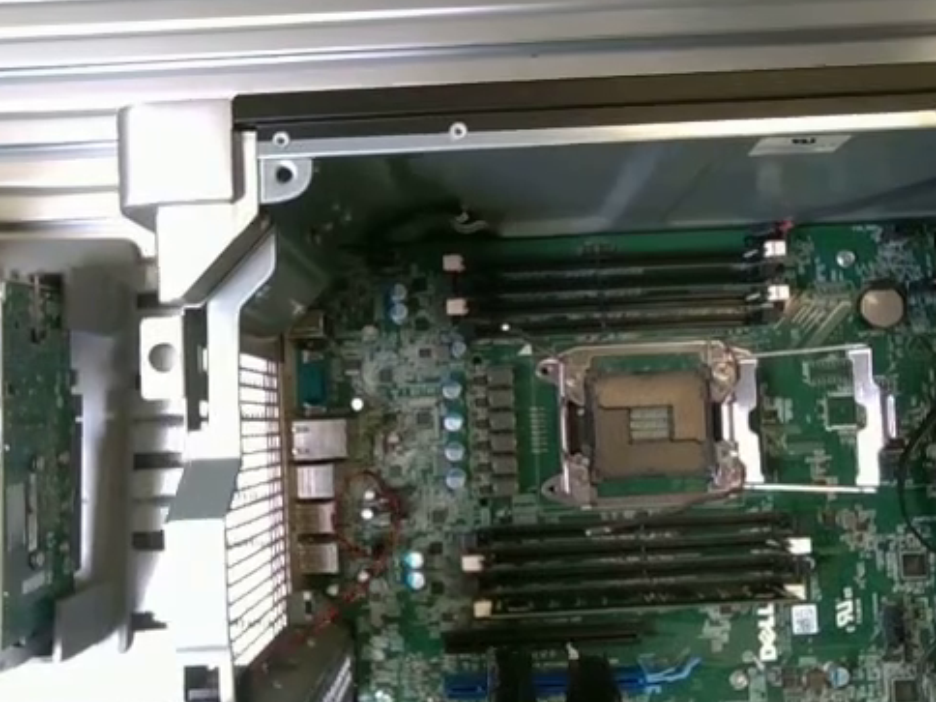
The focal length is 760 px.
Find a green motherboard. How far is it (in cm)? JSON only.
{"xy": [805, 660], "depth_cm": 34.9}
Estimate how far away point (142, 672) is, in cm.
37.0
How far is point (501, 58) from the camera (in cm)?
38.7
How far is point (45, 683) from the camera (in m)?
0.37
